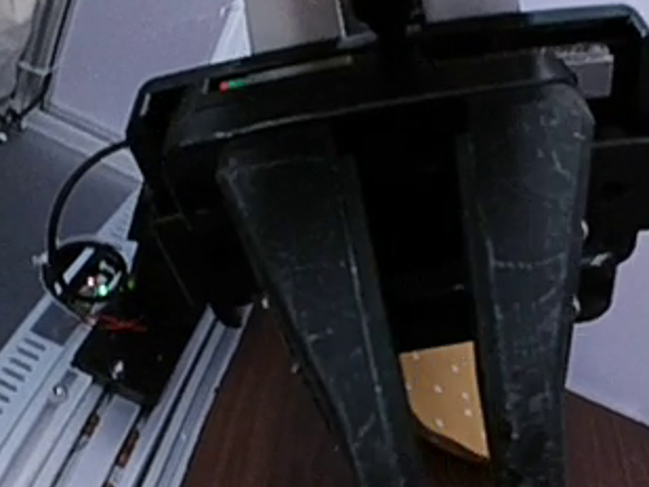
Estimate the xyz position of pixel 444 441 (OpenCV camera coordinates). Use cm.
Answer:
(9.6, 16.2, 56.1)

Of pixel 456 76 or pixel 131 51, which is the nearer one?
pixel 456 76

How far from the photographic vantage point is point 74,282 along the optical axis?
0.554 meters

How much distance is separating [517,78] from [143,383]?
17.25 inches

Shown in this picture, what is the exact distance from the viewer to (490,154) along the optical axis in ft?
0.337

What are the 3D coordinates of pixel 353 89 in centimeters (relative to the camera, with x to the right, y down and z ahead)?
(0.4, -2.5, 11.7)

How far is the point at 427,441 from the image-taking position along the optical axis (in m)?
0.572

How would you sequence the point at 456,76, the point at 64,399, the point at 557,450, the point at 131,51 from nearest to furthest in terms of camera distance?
the point at 557,450 < the point at 456,76 < the point at 64,399 < the point at 131,51

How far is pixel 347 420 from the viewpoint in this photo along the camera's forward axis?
9.1 centimetres

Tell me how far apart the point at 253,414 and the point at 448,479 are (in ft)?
0.545

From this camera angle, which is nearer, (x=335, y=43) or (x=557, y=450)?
(x=557, y=450)

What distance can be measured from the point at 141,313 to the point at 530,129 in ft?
1.567

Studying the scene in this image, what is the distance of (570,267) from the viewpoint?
94 millimetres

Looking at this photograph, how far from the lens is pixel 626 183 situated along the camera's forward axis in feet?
0.434

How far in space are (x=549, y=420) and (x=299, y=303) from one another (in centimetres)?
3.7

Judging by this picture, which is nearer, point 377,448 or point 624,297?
point 377,448

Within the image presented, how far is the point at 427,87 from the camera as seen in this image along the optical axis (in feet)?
0.369

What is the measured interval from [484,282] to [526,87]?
0.113 feet

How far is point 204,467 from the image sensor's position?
470 mm

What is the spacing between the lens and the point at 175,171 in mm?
119

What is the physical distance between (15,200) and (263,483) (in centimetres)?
33.5

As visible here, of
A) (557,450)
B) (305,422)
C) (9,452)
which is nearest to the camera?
(557,450)

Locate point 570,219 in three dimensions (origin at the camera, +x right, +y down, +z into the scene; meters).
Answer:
(0.034, -0.004, 0.096)
